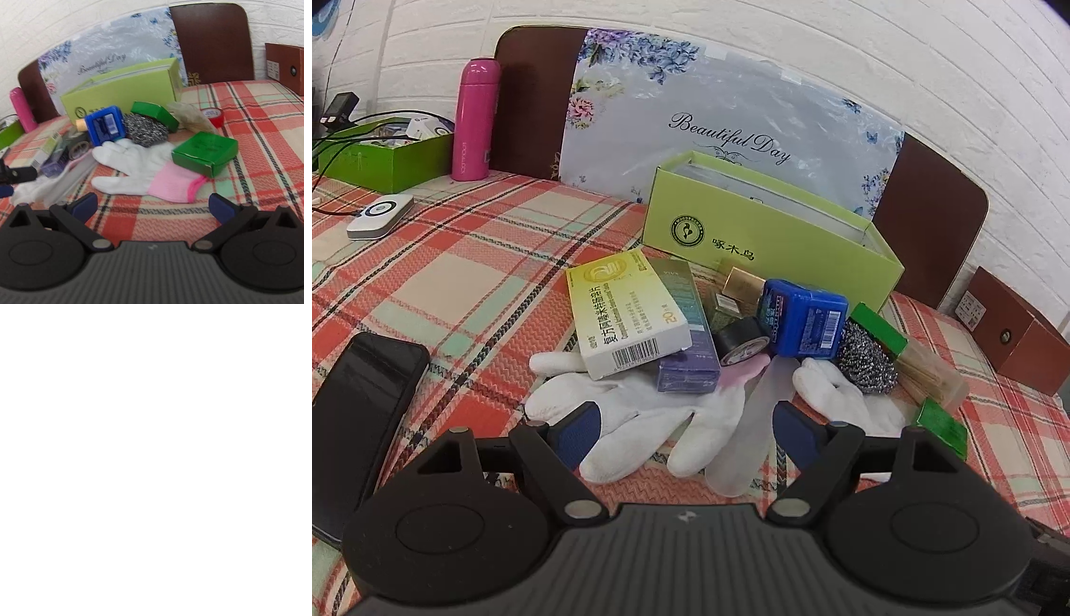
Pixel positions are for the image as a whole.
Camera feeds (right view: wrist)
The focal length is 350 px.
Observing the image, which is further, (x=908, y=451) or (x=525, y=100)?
(x=525, y=100)

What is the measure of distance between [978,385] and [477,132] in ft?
2.657

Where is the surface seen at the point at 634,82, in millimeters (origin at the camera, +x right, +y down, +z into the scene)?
(-71, -330, 405)

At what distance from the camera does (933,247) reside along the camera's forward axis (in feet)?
1.547

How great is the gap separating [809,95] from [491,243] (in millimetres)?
436

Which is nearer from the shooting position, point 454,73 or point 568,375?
point 568,375

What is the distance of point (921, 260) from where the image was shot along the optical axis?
487mm

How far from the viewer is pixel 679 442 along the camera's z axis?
7.34 inches

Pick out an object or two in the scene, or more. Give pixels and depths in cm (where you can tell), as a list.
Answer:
- black phone [355,418]
- floral board [739,118]: 42.2 cm
- pink bottle [473,121]: 39.0 cm
- white glove [616,403]: 20.0 cm
- black tape roll [740,341]: 24.7 cm
- steel scourer [866,361]: 26.3 cm

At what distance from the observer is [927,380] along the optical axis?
0.896 feet

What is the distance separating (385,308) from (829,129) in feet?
1.792

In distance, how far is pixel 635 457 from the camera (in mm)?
173

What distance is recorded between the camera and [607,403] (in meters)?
0.197

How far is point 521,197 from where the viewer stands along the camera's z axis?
0.406m

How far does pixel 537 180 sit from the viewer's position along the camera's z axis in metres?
0.481

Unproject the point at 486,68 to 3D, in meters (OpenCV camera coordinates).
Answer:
(-0.289, -0.366, 0.349)

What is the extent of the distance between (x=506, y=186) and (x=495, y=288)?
0.259m

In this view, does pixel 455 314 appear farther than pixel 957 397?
No
